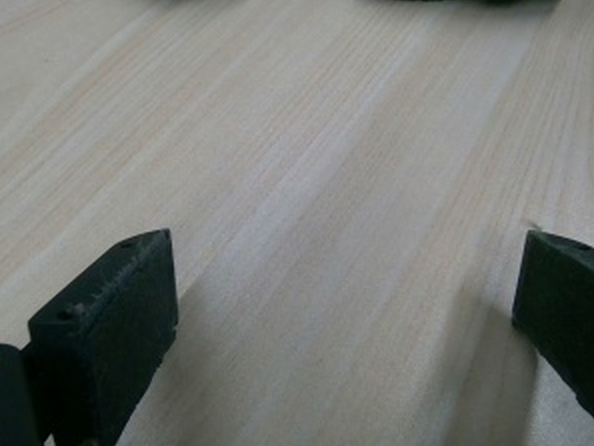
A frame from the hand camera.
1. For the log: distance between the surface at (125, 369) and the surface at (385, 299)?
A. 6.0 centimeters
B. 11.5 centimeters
A
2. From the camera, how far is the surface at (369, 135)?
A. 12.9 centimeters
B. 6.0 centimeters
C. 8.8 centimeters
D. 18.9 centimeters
A
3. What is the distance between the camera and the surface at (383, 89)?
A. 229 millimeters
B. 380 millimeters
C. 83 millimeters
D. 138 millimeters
D
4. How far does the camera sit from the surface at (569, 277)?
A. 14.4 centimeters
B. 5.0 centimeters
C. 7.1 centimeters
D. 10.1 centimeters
C
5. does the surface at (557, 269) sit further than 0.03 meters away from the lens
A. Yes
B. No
A
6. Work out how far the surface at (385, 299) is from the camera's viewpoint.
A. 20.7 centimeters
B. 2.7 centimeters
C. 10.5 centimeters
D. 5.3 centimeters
C
